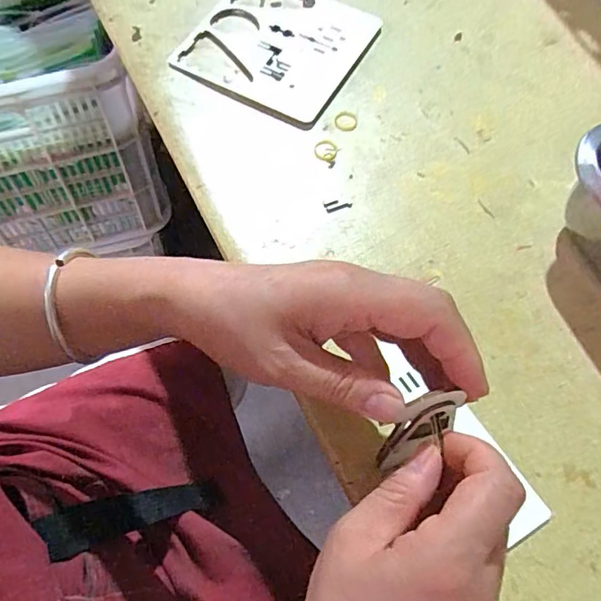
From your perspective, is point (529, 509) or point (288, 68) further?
point (288, 68)

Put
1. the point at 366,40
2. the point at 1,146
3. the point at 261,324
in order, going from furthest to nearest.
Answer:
1. the point at 1,146
2. the point at 366,40
3. the point at 261,324

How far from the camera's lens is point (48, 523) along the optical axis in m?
0.326

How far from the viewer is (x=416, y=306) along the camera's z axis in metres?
0.244

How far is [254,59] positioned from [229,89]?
1.47 inches

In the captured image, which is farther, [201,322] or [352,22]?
[352,22]

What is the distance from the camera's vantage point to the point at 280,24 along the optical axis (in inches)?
20.21

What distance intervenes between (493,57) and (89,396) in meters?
0.500

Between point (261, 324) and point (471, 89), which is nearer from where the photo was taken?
point (261, 324)

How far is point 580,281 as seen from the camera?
0.406m

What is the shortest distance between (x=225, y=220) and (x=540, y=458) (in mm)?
274

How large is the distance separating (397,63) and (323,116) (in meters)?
0.097

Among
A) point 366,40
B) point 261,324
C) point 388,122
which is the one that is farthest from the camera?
point 366,40

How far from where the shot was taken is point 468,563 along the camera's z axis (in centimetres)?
20.3

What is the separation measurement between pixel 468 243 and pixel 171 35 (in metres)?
0.324

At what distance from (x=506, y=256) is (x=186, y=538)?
0.360 metres

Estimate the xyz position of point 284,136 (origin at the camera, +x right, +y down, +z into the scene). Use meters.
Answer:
(-0.016, -0.133, 0.448)

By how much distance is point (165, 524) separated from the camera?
0.441 m

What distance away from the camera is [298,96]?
0.469m

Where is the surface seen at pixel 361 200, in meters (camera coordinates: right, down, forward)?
(0.046, -0.076, 0.425)

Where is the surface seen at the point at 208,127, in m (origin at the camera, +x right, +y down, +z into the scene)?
(-0.078, -0.141, 0.443)

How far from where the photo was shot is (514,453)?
0.338 m

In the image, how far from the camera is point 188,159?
1.403 feet
